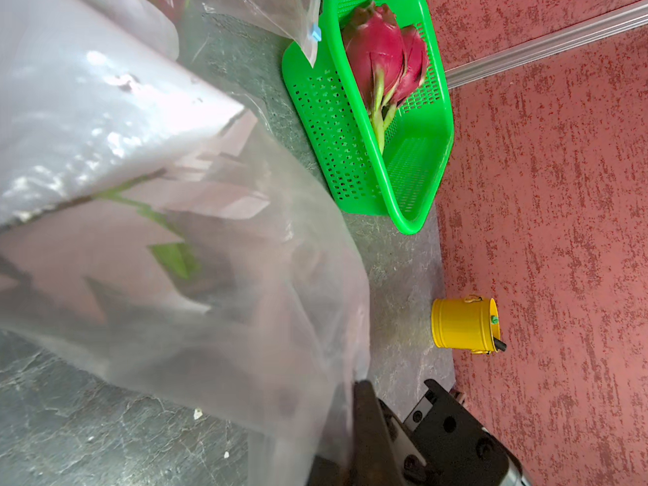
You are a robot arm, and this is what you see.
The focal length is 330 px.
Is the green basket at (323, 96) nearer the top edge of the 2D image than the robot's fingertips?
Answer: Yes.
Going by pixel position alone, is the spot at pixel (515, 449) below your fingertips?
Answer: Yes.
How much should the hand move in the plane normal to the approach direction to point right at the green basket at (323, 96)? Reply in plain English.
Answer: To center the green basket at (323, 96) on the tool axis, the gripper moves 31 mm left and 33 mm up.
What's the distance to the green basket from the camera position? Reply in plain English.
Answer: The green basket is at a depth of 334 mm.
